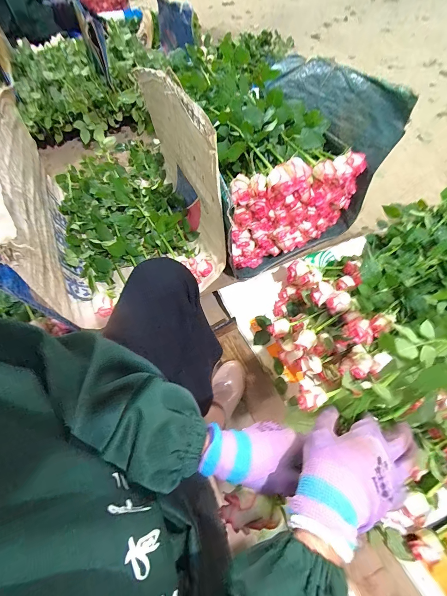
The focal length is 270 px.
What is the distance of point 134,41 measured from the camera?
4.240ft

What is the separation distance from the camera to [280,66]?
2.780ft

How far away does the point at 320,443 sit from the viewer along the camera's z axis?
276mm

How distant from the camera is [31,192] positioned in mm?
646

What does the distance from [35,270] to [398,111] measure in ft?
2.69

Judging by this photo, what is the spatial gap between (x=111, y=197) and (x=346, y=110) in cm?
72.1

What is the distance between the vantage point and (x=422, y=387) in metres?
0.33

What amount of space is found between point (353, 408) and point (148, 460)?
0.23 metres

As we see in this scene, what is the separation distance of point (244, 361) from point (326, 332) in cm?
21.7

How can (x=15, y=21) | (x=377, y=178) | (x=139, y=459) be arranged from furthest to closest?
1. (x=15, y=21)
2. (x=377, y=178)
3. (x=139, y=459)

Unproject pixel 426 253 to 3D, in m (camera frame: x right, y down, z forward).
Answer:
(0.524, -0.114, 0.708)

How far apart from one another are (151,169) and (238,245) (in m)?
0.49

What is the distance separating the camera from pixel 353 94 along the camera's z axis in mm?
688

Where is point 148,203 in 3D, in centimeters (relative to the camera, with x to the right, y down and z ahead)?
(-23.9, -30.3, 87.4)

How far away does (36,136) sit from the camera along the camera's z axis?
45.73 inches

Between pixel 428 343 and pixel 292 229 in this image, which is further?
pixel 292 229

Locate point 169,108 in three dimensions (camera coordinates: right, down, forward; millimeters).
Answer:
(-144, -506, 734)

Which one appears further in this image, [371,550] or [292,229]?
[292,229]

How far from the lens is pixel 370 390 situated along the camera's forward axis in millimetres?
323

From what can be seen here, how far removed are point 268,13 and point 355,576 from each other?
3036mm

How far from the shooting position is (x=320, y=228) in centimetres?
78.4

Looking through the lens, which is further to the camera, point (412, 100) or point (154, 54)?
point (154, 54)

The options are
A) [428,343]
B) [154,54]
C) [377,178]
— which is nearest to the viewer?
[428,343]
